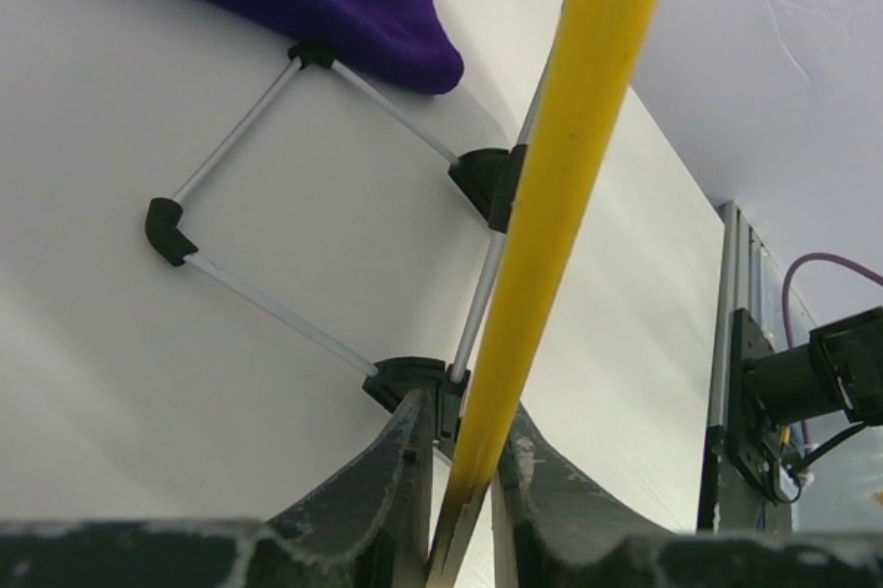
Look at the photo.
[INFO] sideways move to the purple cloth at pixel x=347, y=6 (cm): 6 left
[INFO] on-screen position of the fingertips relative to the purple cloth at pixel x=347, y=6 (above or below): below
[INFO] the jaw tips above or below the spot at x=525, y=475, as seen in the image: above
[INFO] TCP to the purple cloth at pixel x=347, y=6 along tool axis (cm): 25
